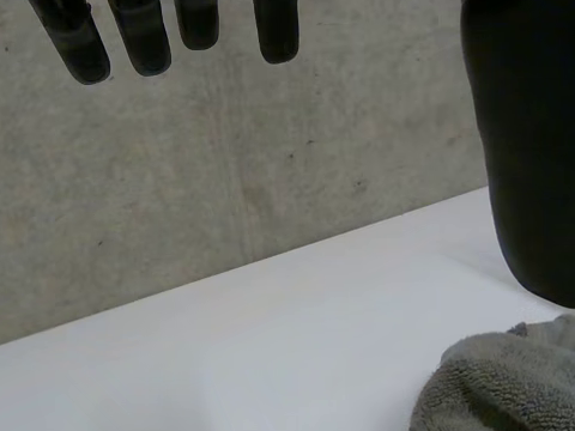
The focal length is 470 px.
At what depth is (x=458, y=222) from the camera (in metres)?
0.777

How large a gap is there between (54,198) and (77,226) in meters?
0.049

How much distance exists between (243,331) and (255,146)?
0.930 ft

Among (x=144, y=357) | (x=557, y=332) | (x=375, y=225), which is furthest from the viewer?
(x=375, y=225)

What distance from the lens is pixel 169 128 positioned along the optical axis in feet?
2.177

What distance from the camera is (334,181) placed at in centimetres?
78.2

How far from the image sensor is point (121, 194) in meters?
0.662

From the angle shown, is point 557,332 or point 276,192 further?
point 276,192

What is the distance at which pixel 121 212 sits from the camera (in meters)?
0.668

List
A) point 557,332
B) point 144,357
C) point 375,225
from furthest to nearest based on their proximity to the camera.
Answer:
point 375,225 → point 144,357 → point 557,332

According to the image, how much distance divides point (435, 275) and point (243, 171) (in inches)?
12.44

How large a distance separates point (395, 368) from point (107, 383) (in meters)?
0.315

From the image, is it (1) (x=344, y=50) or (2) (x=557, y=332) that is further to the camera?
(1) (x=344, y=50)

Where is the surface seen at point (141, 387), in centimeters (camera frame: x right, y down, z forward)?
(-15.7, 18.5, 51.0)

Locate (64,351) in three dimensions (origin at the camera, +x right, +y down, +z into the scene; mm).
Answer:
(-287, 175, 607)

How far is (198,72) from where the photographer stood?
2.163ft

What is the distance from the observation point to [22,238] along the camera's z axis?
629 mm

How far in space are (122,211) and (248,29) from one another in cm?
31.8

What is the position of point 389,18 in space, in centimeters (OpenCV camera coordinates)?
(16.5, -31.9, 74.7)

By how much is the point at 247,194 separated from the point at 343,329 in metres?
0.279

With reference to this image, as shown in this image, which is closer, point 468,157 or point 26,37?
point 26,37

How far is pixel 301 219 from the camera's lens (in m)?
0.776

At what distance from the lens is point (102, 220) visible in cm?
66.1
